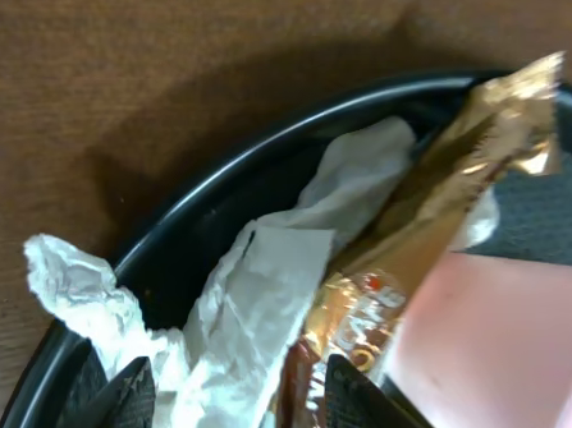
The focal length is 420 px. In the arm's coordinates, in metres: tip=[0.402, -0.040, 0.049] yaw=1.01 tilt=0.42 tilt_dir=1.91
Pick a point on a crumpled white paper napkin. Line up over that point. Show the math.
Crumpled white paper napkin: pixel (255, 282)
Spot straight below the gripper: (210, 327)
Error right in the picture ≈ 0.014 m
Error up in the picture ≈ 0.013 m
Picture right, in the arm's axes = (cos(yaw), sin(yaw)) = (cos(1.01), sin(1.01)) = (0.532, 0.847)
Picture up, in the arm's axes = (-sin(yaw), cos(yaw)) = (-0.847, 0.532)
Move = error right × picture right + error up × picture up = 0.014 × (0.532, 0.847) + 0.013 × (-0.847, 0.532) = (-0.004, 0.019) m
Goal = tip + move = (0.402, -0.040) + (-0.004, 0.019) = (0.398, -0.021) m
Length of the move = √((-0.004)² + 0.019²) = 0.019 m
Lined up before moving (within 0.02 m)? 0.019 < 0.02, so yes
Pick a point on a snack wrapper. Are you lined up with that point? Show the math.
Snack wrapper: pixel (433, 179)
Spot straight below the gripper: (210, 327)
Error right in the picture ≈ 0.073 m
Error up in the picture ≈ 0.046 m
Picture right, in the arm's axes = (cos(yaw), sin(yaw)) = (cos(1.01), sin(1.01)) = (0.532, 0.847)
Picture up, in the arm's axes = (-sin(yaw), cos(yaw)) = (-0.847, 0.532)
Move = error right × picture right + error up × picture up = 0.073 × (0.532, 0.847) + 0.046 × (-0.847, 0.532) = (0.000, 0.086) m
Goal = tip + move = (0.402, -0.040) + (0.000, 0.086) = (0.402, 0.046) m
Length of the move = √(0.000² + 0.086²) = 0.086 m
Lined up (within 0.02 m)? 0.086 ≥ 0.02, so no
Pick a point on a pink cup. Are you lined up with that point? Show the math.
Pink cup: pixel (522, 345)
Spot straight below the gripper: (210, 327)
Error right in the picture ≈ 0.067 m
Error up in the picture ≈ 0.006 m (measured in the arm's xy plane; from this camera angle, the point appears below the landing spot)
Picture right, in the arm's axes = (cos(yaw), sin(yaw)) = (cos(1.01), sin(1.01)) = (0.532, 0.847)
Picture up, in the arm's axes = (-sin(yaw), cos(yaw)) = (-0.847, 0.532)
Move = error right × picture right + error up × picture up = 0.067 × (0.532, 0.847) + 0.006 × (-0.847, 0.532) = (0.031, 0.060) m
Goal = tip + move = (0.402, -0.040) + (0.031, 0.060) = (0.433, 0.020) m
Length of the move = √(0.031² + 0.060²) = 0.068 m
Lined up (within 0.02 m)? 0.068 ≥ 0.02, so no
